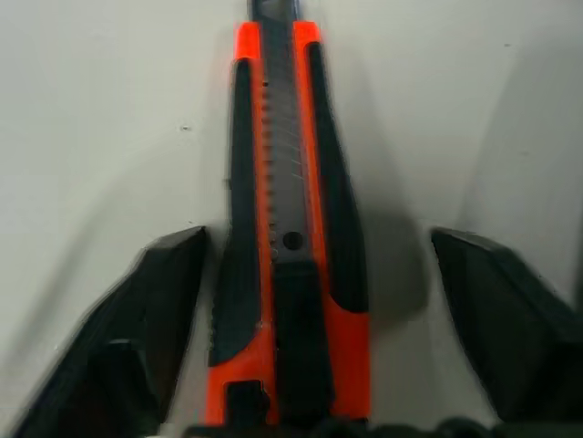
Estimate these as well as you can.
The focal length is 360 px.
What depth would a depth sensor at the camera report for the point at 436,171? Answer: around 10.6 cm
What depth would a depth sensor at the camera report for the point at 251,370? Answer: around 7.4 cm
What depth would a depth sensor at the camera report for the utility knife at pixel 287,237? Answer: around 8.6 cm
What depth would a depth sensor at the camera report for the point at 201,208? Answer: around 10.1 cm
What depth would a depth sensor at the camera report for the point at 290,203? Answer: around 8.9 cm
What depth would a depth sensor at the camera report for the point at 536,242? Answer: around 10.1 cm
